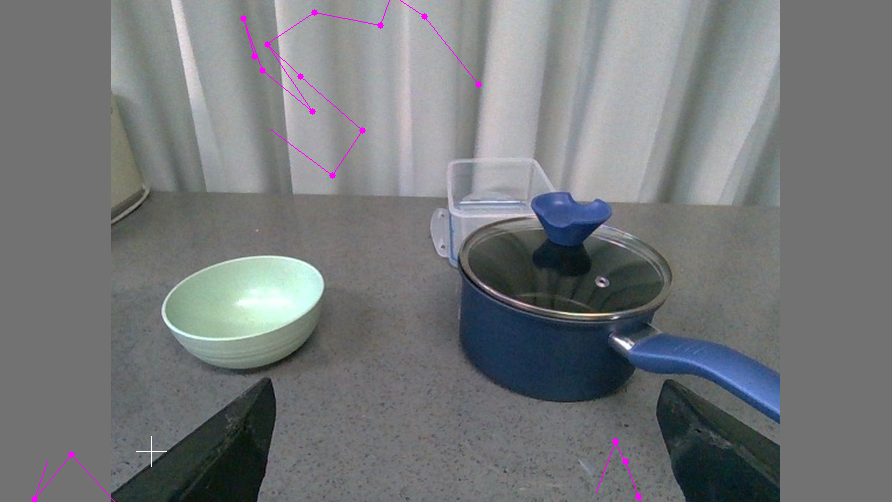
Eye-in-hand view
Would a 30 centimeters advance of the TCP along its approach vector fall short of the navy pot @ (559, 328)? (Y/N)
N
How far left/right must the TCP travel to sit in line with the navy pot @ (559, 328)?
right: 9 centimeters
